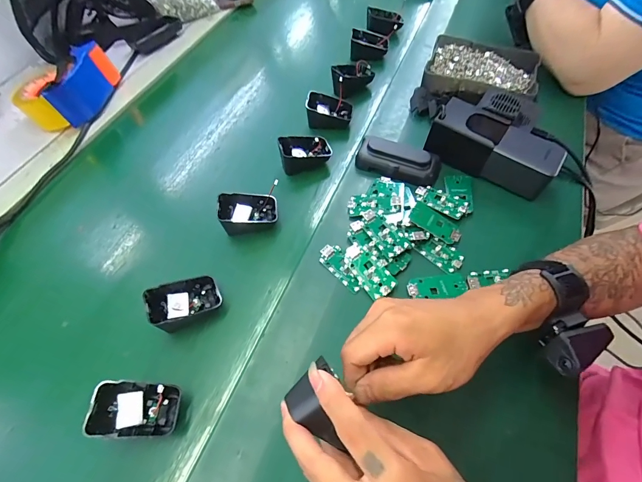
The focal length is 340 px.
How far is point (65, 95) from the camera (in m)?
0.52
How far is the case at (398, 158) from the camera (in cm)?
45.3
